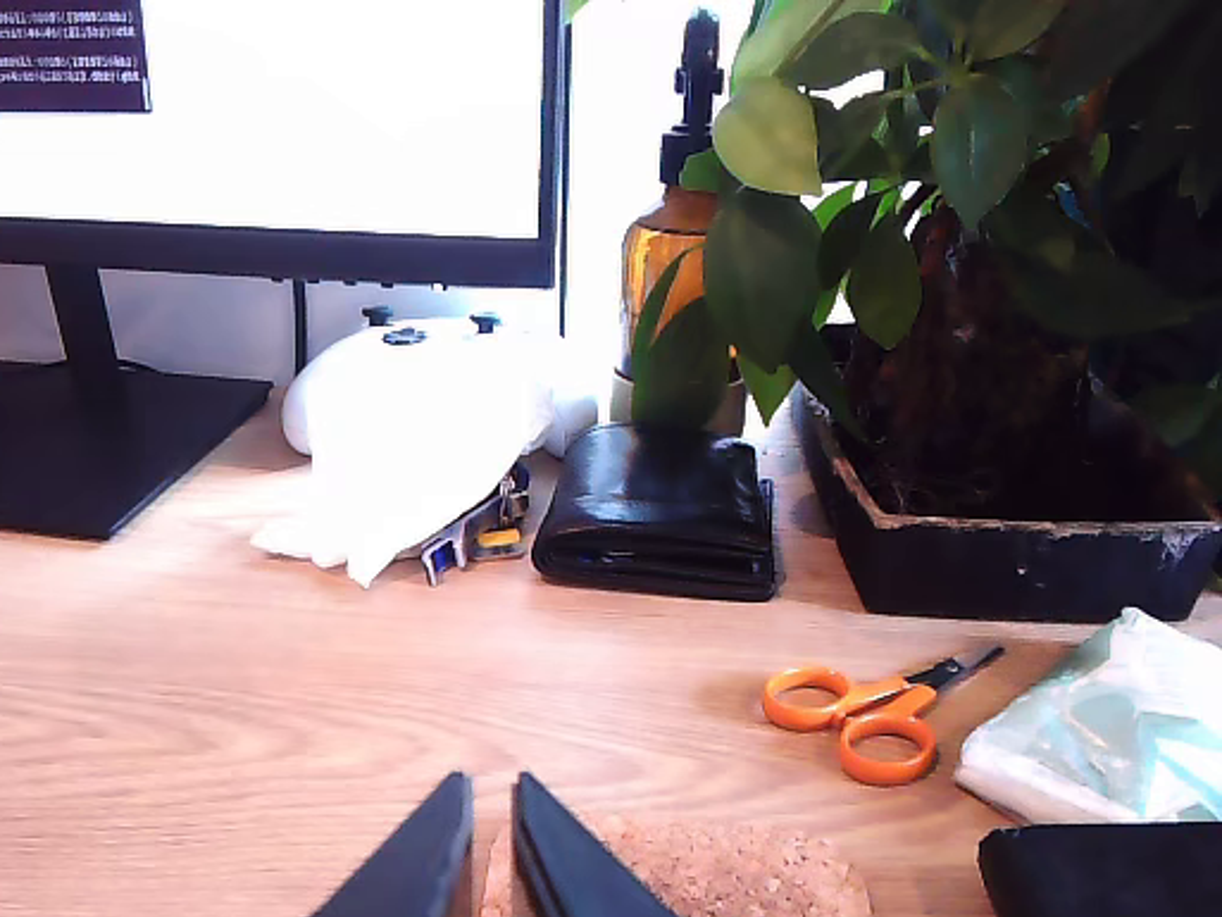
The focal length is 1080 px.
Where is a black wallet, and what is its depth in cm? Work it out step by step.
Position in the image: (658, 510)
Edge pixels: (554, 499), (770, 523)
Size in pixels = sqrt((770 - 554)^2 + (523 - 499)^2) = 217 px
True size: about 8.6 cm
Distance from the camera = focal length * true size / size in pixels = 1080 * 8.6 / 217 = 42.8 cm
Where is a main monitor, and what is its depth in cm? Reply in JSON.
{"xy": [341, 141], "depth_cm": 39.9}
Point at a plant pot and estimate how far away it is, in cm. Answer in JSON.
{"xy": [918, 565], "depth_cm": 39.0}
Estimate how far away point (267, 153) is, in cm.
40.7
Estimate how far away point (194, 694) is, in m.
0.374
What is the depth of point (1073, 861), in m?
0.264
